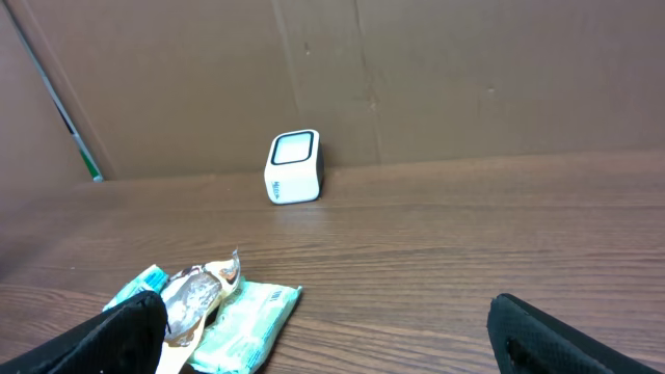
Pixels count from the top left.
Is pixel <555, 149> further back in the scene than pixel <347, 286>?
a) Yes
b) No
a)
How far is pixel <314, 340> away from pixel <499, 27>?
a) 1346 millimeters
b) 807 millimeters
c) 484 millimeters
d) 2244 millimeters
c)
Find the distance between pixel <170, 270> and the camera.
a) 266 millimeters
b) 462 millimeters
b)
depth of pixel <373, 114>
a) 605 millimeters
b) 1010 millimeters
a)
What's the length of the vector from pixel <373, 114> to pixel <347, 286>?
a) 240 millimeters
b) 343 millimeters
b)
